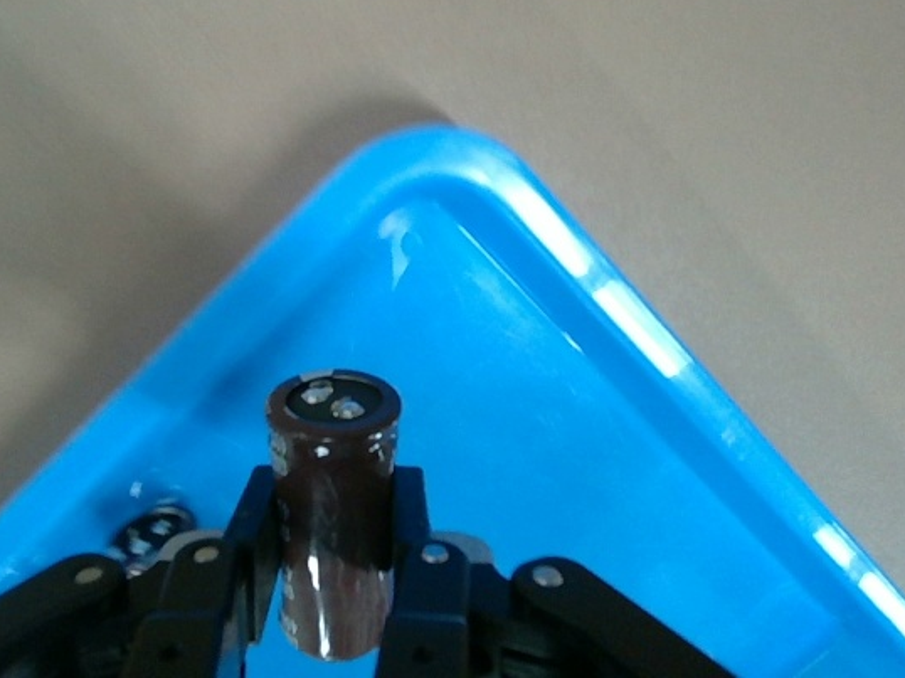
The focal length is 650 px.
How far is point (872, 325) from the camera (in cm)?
24.3
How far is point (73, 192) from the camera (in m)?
0.197
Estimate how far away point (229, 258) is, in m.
0.208
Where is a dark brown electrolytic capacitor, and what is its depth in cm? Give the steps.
Position in the image: (332, 421)
Endpoints: (281, 515), (389, 515)
Size in pixels = 389 - 281 = 108 px
Physical size: about 2.3 cm
Depth = focal length * physical size / size in pixels = 650 * 2.3 / 108 = 13.8 cm
